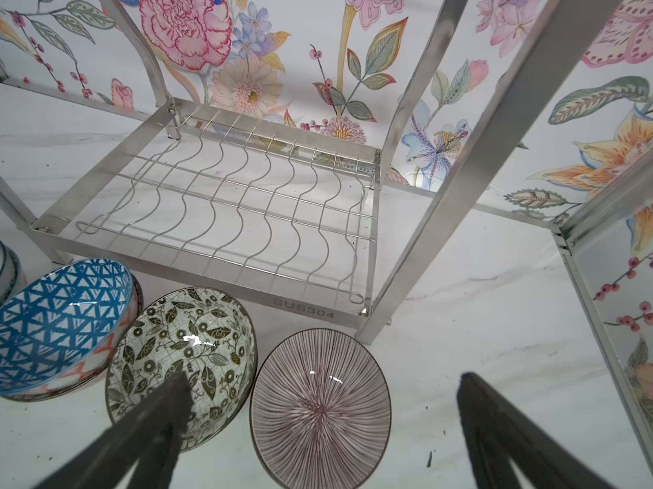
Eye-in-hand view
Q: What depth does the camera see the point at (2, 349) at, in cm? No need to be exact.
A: Approx. 23 cm.
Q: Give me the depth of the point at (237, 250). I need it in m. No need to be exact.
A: Approx. 0.38 m.
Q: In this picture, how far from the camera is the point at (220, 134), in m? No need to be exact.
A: Approx. 0.47 m.
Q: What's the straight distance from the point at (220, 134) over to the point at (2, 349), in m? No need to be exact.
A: Approx. 0.37 m.
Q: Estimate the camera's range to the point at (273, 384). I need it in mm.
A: Approx. 250 mm.
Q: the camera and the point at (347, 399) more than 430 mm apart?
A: Nope.
